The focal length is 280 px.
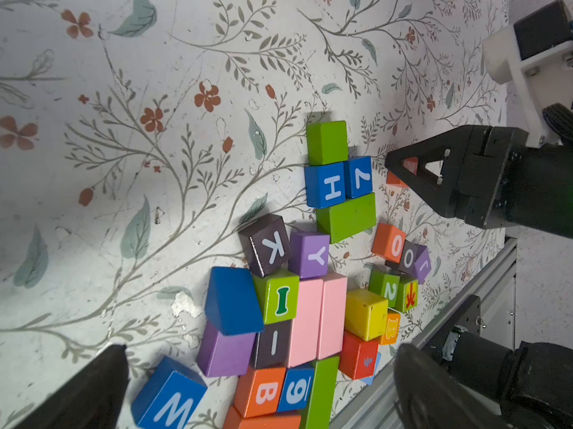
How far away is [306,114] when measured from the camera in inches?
8.74

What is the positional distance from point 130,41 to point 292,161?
0.410ft

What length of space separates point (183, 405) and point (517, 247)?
2.172 feet

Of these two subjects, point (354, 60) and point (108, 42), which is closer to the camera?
point (108, 42)

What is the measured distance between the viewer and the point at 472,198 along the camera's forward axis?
8.56 inches

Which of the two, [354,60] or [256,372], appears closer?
[256,372]

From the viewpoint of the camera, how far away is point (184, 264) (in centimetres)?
17.3

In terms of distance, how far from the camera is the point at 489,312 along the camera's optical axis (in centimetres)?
51.2

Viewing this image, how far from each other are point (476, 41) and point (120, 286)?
511 millimetres

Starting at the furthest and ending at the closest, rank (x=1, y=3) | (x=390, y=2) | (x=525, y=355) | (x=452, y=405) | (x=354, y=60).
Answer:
(x=525, y=355), (x=390, y=2), (x=354, y=60), (x=1, y=3), (x=452, y=405)

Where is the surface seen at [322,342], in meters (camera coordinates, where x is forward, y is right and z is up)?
(0.234, 0.028, -0.096)

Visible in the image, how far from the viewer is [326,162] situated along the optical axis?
220 millimetres

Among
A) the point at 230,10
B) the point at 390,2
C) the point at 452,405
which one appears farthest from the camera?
the point at 390,2

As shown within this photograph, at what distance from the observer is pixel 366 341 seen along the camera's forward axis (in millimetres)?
252

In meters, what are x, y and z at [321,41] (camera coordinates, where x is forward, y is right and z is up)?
(0.224, 0.028, 0.133)

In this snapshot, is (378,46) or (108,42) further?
(378,46)

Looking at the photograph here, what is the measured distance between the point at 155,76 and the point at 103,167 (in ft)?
0.183

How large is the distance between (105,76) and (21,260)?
93mm

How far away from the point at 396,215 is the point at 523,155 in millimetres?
126

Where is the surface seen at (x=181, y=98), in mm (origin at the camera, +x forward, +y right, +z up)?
(162, -63, 65)

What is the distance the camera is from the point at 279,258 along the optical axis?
0.652ft

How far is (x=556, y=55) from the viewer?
194 mm

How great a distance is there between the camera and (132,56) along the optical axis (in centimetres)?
14.3
